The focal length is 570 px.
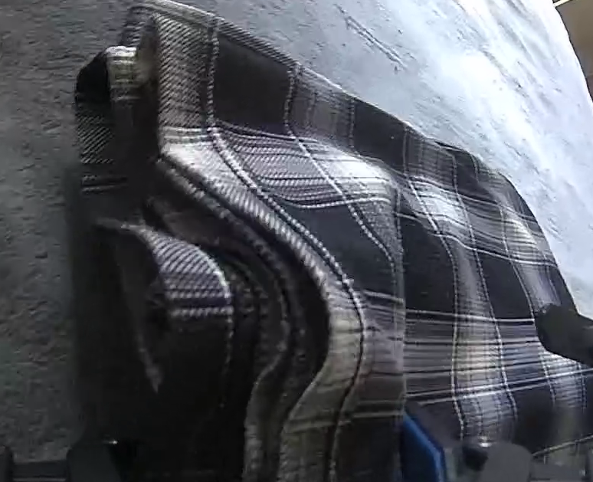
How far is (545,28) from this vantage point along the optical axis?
74.8 centimetres

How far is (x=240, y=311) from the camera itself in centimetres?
11.1

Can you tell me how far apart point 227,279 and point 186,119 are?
1.63 inches

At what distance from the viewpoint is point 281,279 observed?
11.1 cm

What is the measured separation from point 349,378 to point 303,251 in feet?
0.087

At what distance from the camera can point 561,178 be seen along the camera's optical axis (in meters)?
0.507

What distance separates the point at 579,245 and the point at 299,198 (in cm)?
43.3

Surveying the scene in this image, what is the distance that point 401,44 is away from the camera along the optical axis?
1.071 ft

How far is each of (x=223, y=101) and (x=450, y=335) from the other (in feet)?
0.335

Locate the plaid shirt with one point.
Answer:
(370,250)

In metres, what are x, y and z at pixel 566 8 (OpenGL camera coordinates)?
(0.887, 0.783, -1.638)

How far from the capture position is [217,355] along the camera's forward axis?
11.1 centimetres

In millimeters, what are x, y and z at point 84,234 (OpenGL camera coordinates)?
(-53, 2, -137)

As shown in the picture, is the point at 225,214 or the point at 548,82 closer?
the point at 225,214

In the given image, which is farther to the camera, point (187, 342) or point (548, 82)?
point (548, 82)

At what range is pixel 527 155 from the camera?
17.19 inches

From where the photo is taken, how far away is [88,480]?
8.1 cm

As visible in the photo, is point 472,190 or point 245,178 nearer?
point 245,178
